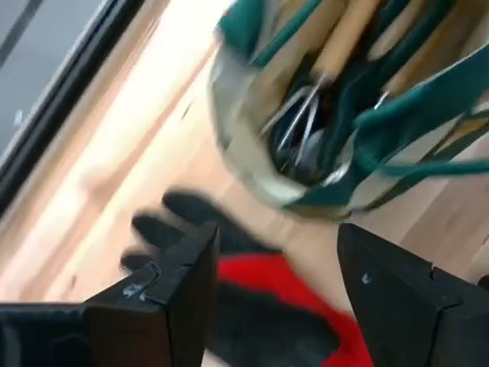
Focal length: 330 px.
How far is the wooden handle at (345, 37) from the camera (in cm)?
15.2
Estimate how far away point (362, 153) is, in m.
0.144
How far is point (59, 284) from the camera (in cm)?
32.9
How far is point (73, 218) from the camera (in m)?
0.331
